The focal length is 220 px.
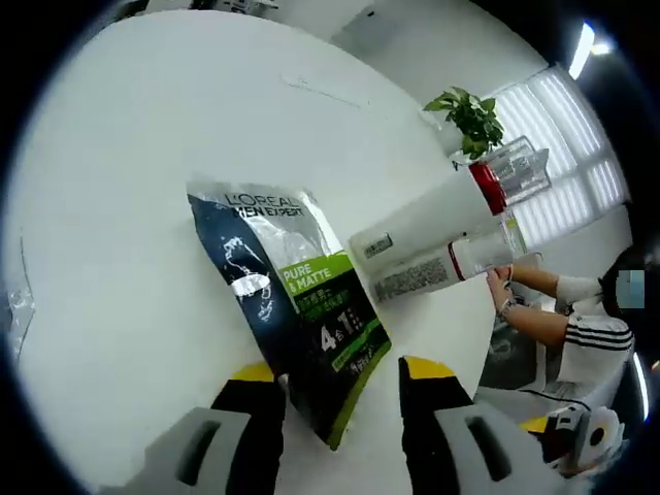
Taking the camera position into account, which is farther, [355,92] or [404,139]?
[404,139]

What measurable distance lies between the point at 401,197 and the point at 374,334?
8.44 inches

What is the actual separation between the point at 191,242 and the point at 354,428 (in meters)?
0.176

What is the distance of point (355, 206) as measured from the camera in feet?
0.731

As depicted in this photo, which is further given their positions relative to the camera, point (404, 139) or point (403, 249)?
point (404, 139)

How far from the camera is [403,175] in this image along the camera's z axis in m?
0.344

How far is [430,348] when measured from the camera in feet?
0.745

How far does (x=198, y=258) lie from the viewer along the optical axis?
11.2 centimetres

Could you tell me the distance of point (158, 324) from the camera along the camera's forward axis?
0.276ft

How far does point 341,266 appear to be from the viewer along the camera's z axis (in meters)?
0.171

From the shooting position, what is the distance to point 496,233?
109 millimetres

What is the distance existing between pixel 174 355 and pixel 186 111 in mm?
199

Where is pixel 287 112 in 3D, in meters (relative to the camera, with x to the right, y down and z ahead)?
(-0.063, -0.177, 0.210)

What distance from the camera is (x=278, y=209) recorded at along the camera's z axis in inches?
6.23

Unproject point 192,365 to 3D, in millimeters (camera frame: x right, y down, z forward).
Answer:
(-81, 57, 89)

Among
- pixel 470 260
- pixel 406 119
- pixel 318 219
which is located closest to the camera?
pixel 470 260

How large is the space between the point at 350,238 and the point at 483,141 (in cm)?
92.0

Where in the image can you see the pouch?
(299, 299)
